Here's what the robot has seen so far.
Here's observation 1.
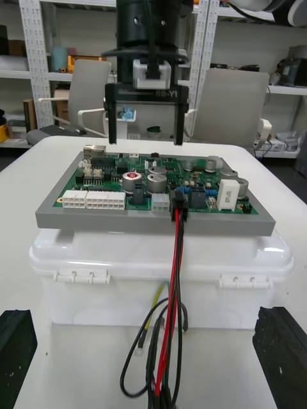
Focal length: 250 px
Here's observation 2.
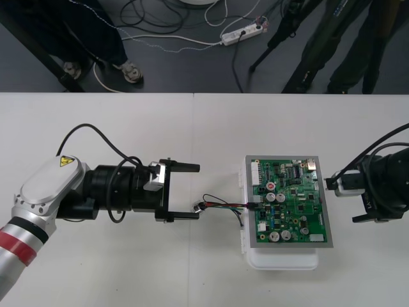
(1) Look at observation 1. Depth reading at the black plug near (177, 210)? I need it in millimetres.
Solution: 197 mm.
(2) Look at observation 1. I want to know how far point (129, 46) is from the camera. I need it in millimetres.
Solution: 295 mm.
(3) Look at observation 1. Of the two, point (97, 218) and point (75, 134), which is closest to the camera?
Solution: Point (97, 218).
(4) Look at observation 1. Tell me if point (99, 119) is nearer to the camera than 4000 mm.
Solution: Yes.
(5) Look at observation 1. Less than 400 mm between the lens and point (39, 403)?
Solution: Yes.
